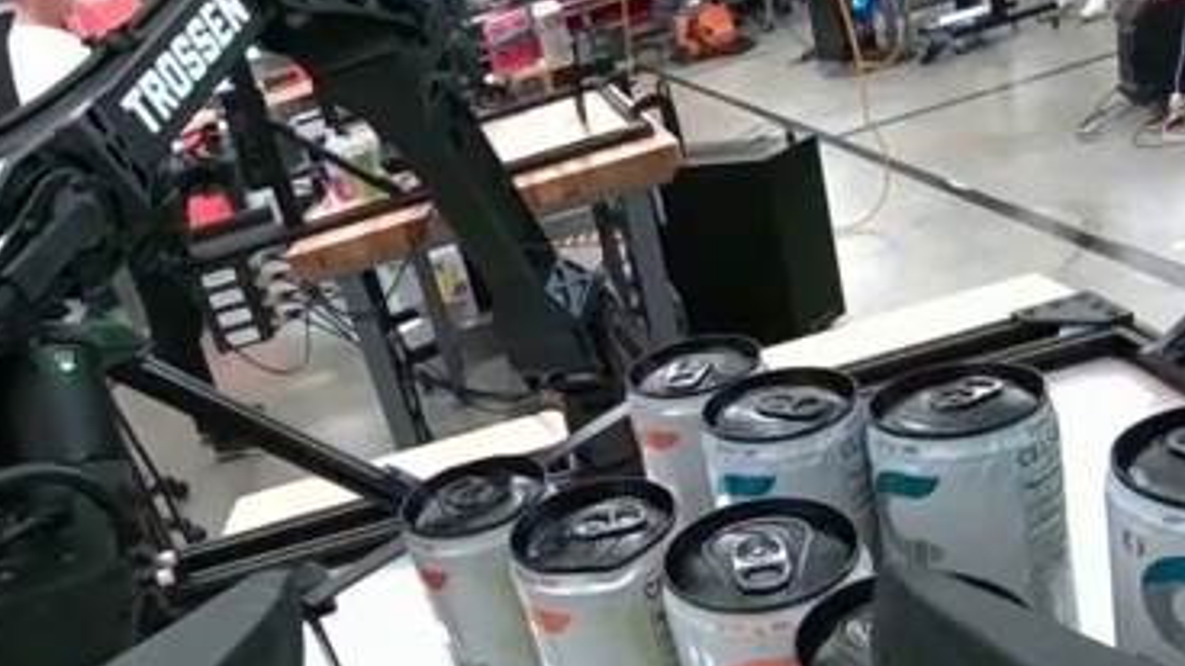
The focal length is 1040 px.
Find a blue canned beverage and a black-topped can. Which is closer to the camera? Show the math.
Blue canned beverage: at (784, 423), depth: about 34.6 cm
Black-topped can: at (761, 561), depth: about 28.1 cm
Comparison: 28.1 < 34.6
Closer to the camera: black-topped can
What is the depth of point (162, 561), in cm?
36.9
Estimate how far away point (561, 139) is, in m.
2.090
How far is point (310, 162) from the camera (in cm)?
215.3
